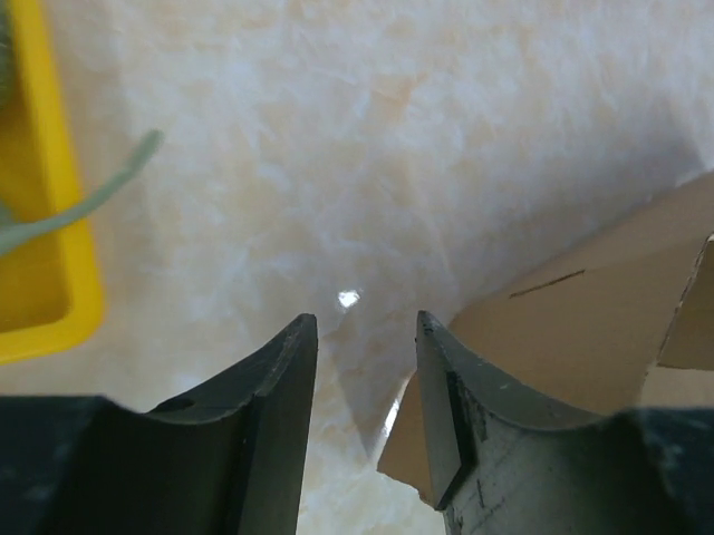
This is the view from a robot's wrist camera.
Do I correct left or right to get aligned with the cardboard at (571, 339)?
right
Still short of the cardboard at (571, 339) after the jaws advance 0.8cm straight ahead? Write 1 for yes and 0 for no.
1
